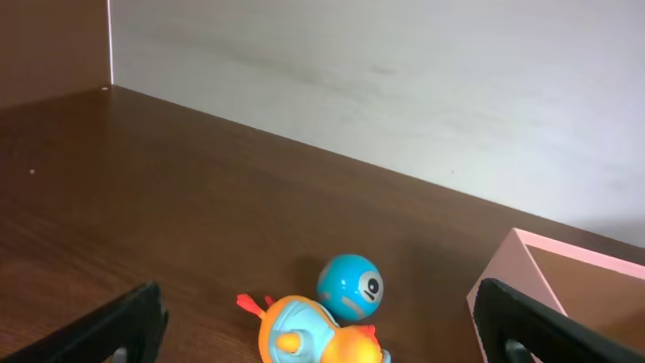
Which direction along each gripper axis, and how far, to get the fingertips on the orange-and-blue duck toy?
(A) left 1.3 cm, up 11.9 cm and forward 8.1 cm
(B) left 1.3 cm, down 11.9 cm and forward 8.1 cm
(B)
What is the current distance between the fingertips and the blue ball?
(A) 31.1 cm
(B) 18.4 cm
(B)
